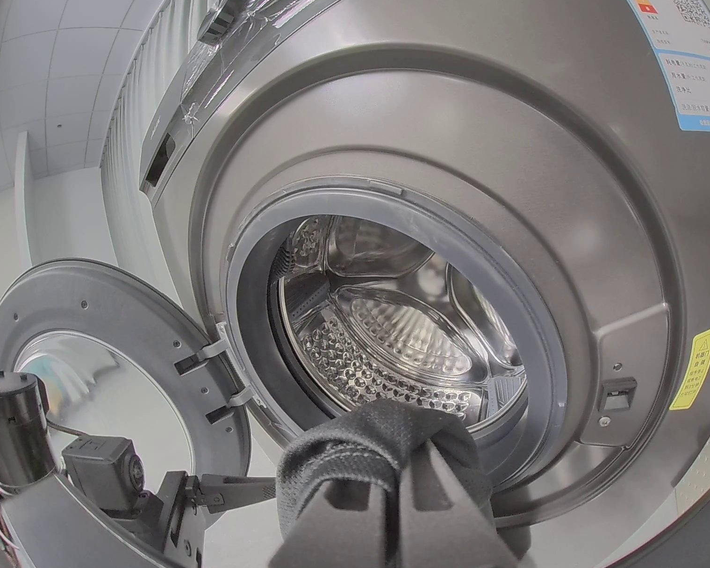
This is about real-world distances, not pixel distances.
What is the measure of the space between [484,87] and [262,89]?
0.14 metres

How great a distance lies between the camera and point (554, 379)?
101 mm

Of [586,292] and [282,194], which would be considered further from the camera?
[282,194]

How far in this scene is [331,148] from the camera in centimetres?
13.7

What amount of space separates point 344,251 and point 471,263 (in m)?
0.43

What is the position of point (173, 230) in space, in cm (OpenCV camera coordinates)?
(-23.7, -6.9, 27.7)

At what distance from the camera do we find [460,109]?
0.296ft

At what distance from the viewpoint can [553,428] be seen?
107mm

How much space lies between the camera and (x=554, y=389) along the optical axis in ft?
0.33

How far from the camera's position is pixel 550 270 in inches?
3.70

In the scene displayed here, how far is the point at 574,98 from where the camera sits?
58 millimetres

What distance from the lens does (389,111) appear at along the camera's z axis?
10.9cm

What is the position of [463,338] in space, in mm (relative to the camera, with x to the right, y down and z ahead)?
(210, 107, 434)

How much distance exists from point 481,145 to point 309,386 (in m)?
0.35

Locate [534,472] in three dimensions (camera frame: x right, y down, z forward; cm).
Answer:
(13.4, 14.8, 12.4)

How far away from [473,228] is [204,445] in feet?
1.30

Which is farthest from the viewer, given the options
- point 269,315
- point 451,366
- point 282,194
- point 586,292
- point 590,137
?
point 451,366

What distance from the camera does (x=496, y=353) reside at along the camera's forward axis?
1.342 ft

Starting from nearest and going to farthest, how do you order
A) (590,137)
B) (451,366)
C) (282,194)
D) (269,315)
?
1. (590,137)
2. (282,194)
3. (269,315)
4. (451,366)

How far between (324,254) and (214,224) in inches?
12.70

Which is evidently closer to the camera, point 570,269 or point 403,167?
point 570,269

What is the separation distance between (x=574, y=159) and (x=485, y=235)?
0.05 m

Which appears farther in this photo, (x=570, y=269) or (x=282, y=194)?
(x=282, y=194)
